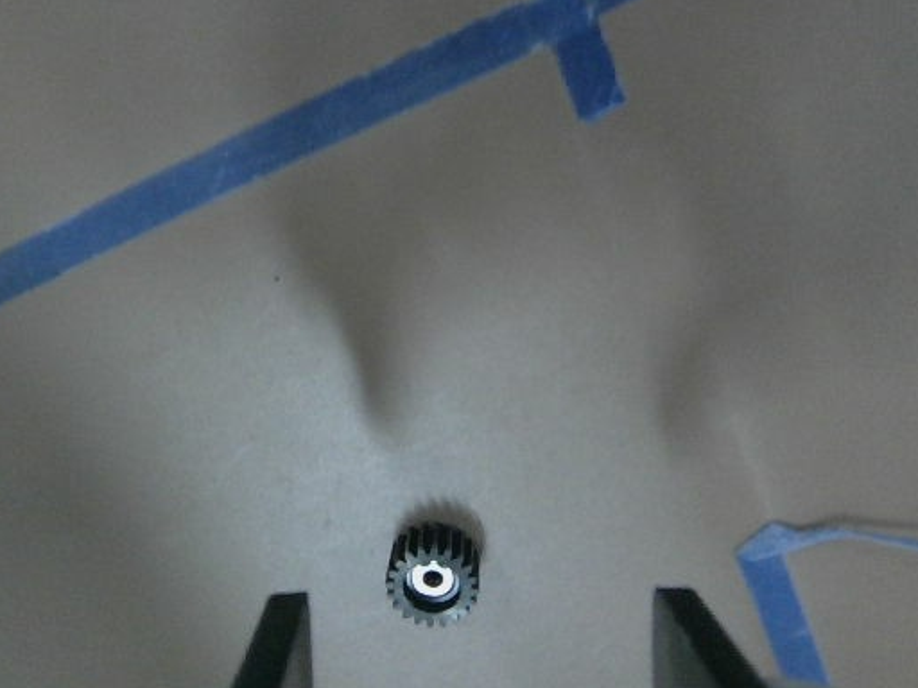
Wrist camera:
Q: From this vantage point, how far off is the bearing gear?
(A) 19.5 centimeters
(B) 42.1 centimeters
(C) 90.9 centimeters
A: (A)
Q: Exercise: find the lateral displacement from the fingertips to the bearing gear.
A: left: 0.8 centimeters
